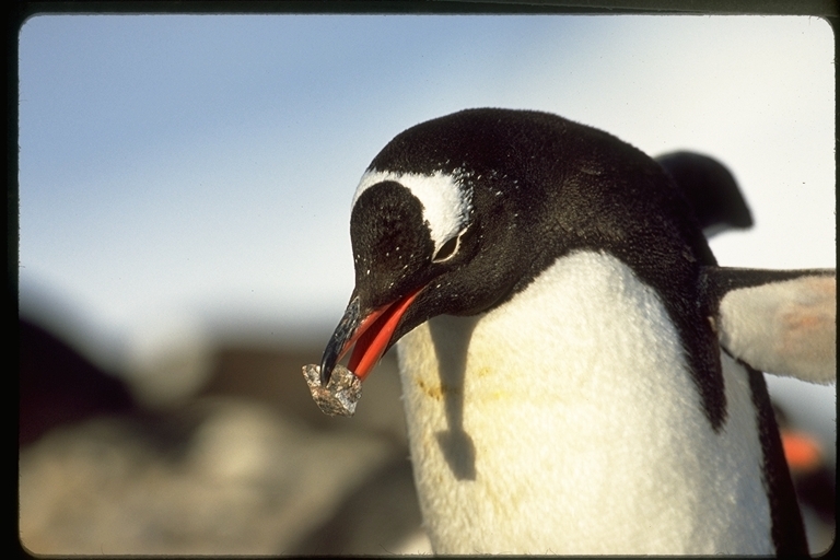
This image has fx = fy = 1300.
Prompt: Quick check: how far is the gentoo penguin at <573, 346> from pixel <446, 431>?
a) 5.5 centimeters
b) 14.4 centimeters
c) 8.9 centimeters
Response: c) 8.9 centimeters

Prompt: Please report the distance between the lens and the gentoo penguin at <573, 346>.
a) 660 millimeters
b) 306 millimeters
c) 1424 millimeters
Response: a) 660 millimeters

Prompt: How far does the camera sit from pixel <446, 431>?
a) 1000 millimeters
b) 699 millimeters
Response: b) 699 millimeters

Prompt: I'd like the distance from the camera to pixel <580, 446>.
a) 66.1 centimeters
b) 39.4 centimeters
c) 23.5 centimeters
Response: a) 66.1 centimeters

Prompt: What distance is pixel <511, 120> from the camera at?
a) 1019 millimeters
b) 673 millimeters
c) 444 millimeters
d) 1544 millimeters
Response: b) 673 millimeters

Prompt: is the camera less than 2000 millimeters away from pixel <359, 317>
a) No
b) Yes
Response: b) Yes

